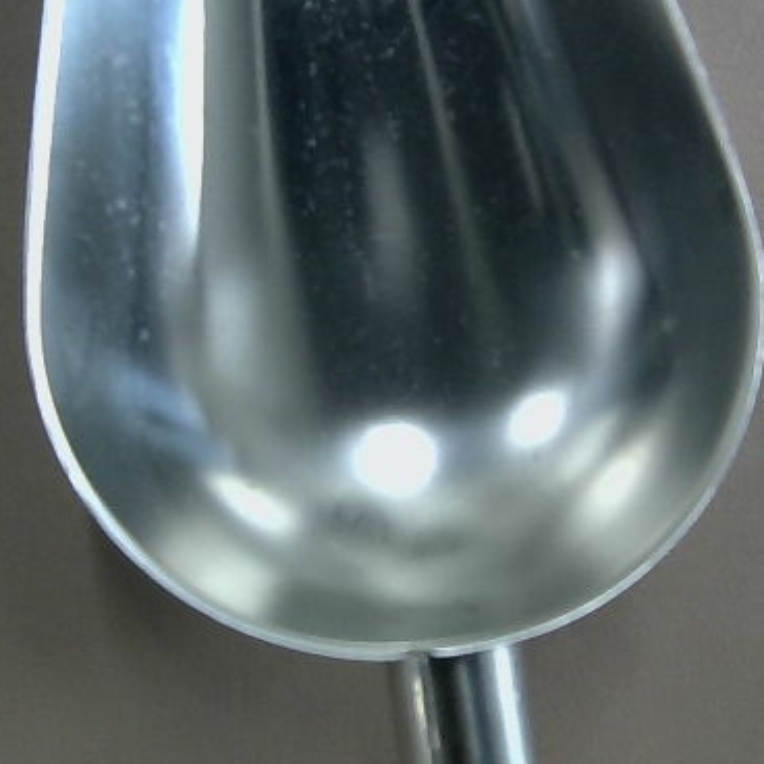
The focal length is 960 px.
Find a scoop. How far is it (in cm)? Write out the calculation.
Location: (397, 270)
Edges: (36, 386), (754, 386)
Apparent size = 754 - 36 = 718 px
Actual size ≈ 11.3 cm
Depth = focal length × actual size / apparent size = 960 × 11.3 / 718 = 15.1 cm
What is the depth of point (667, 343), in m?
0.15
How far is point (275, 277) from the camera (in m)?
0.15
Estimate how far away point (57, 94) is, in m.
0.15
